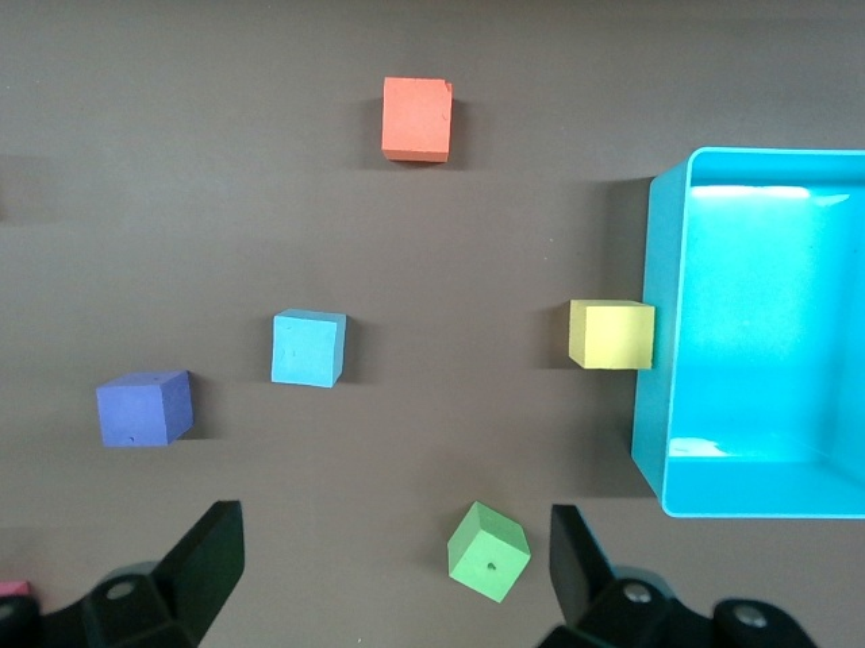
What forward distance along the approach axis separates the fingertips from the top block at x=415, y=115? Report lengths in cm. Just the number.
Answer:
31.5
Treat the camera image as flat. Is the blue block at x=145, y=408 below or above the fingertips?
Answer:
above
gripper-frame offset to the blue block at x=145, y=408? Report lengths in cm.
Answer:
left by 26.1, down by 5.6, forward by 32.6
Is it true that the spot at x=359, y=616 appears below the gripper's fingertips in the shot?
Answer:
yep
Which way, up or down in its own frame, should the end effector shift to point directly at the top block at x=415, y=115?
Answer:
up
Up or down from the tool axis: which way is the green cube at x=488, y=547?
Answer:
down
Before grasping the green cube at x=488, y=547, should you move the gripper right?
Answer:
yep
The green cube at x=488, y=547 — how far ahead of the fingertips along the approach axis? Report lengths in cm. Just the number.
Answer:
33.0
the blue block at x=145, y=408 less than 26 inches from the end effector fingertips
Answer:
yep
